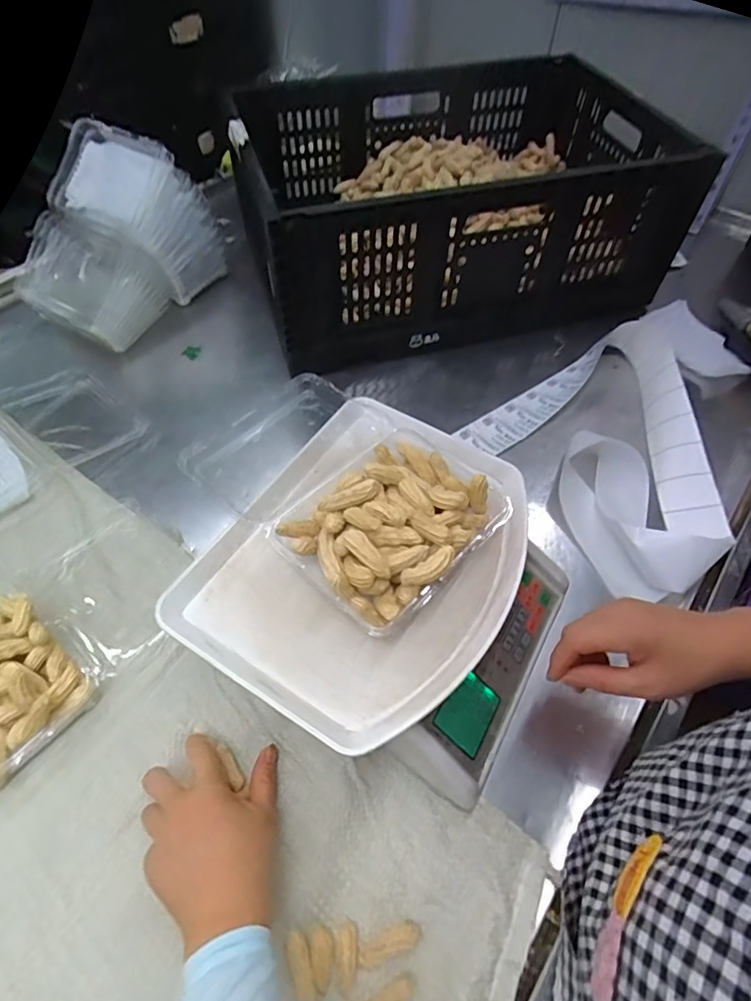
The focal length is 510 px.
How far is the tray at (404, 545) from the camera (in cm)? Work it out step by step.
Edges: (480, 472), (343, 611)
Actual size ≈ 16.4 cm
Size in pixels = √((480 − 343)² + (611 − 472)²) = 195 px
Distance = focal length × actual size ÷ size in pixels = 510 × 16.4 ÷ 195 = 42.9 cm
